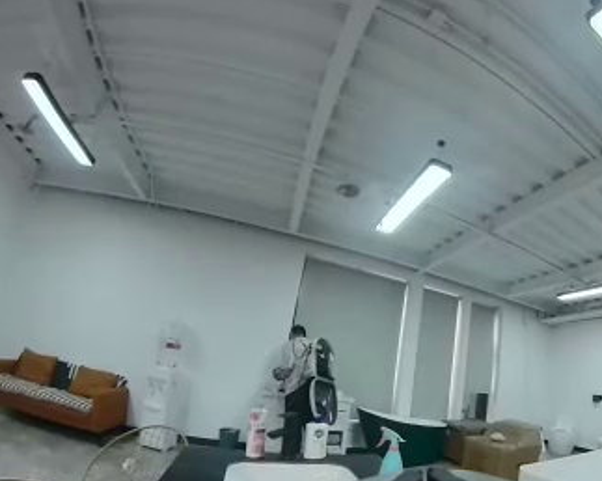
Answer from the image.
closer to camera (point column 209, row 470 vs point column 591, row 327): point column 209, row 470
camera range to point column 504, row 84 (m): 1.41
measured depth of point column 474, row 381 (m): 3.46
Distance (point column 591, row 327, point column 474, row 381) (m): 2.46
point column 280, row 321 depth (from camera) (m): 3.58
